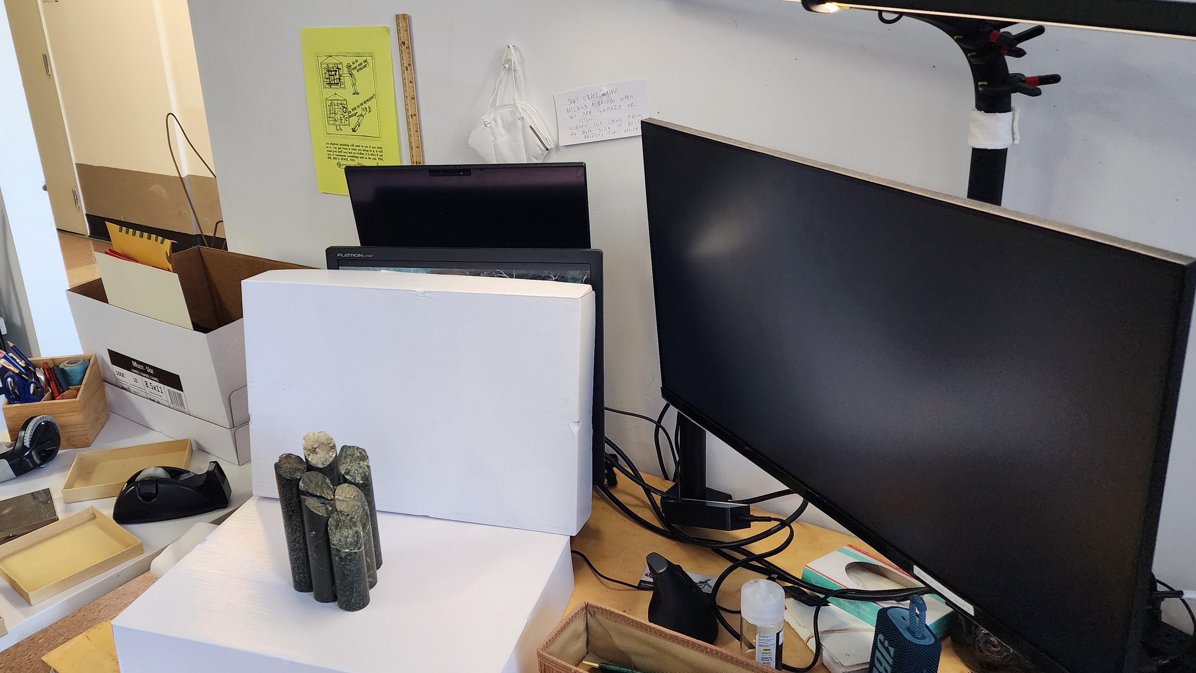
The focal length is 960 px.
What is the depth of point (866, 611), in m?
1.08
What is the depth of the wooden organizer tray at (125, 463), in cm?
150.9
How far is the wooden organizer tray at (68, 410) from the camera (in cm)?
162.0
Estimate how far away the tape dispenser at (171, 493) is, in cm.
135.5
